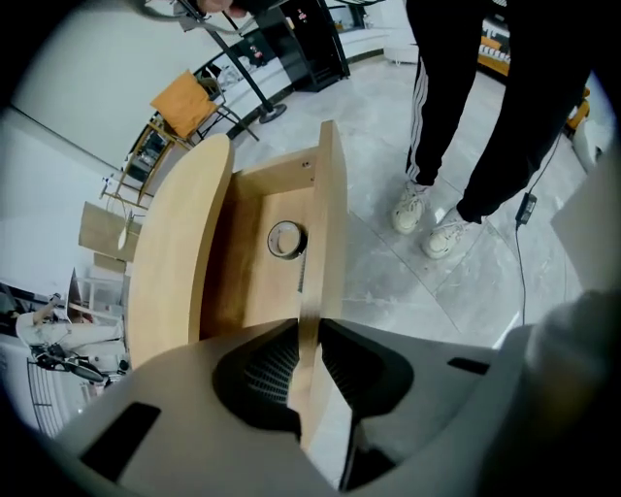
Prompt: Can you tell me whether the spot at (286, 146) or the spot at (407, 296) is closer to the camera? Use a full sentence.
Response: In the depth comparison of the spot at (286, 146) and the spot at (407, 296), the closer one is the spot at (407, 296).

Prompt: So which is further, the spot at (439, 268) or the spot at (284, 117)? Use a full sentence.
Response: Out of the spot at (439, 268) and the spot at (284, 117), the one further from the camera is the spot at (284, 117).

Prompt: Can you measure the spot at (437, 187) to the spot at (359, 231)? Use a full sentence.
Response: Measured in 3D, the distance from the spot at (437, 187) to the spot at (359, 231) is 409 millimeters.

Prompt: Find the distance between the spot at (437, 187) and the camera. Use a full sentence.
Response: The scene depth at the spot at (437, 187) is 492 millimeters.

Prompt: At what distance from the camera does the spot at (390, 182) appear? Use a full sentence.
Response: The spot at (390, 182) has a depth from the camera of 574 millimeters.

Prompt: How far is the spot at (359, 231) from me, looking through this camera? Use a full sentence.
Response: From the viewpoint of this photo, the spot at (359, 231) is 570 millimeters away.

